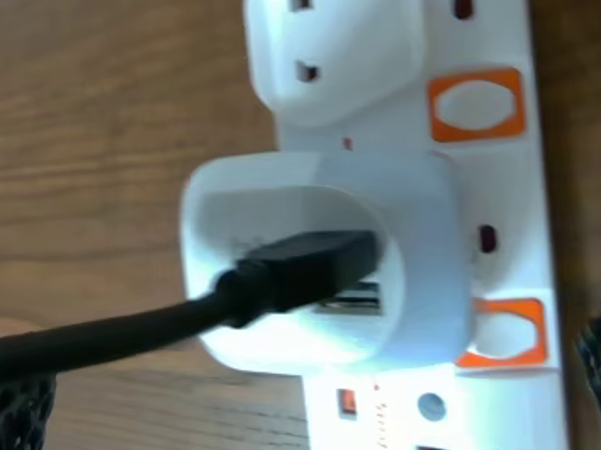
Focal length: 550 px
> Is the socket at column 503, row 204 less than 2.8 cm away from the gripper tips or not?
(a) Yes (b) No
(b)
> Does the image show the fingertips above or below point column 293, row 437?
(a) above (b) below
(a)
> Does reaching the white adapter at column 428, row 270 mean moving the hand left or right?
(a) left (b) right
(b)
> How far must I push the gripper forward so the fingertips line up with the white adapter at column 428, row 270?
0.5 in
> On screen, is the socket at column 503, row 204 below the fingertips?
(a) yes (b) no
(b)
